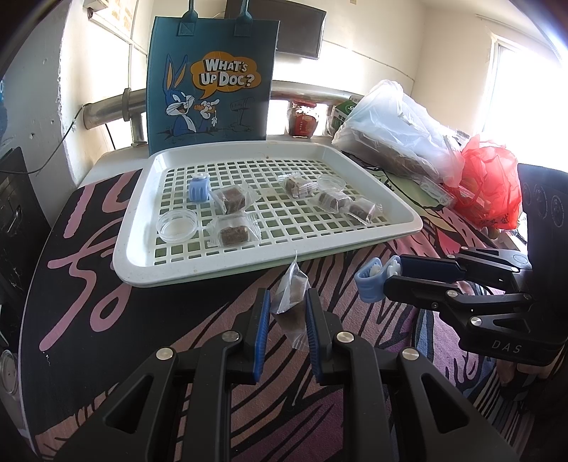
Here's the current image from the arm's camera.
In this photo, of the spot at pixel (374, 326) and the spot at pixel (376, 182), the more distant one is the spot at pixel (376, 182).
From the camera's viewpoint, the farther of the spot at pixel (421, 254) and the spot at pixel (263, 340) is the spot at pixel (421, 254).
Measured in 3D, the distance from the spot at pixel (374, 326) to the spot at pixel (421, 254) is one hundred thirty-two millimetres.
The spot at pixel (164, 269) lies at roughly one hundred twenty-eight millimetres from the camera.
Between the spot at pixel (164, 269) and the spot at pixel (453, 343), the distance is two hundred fifty-three millimetres.
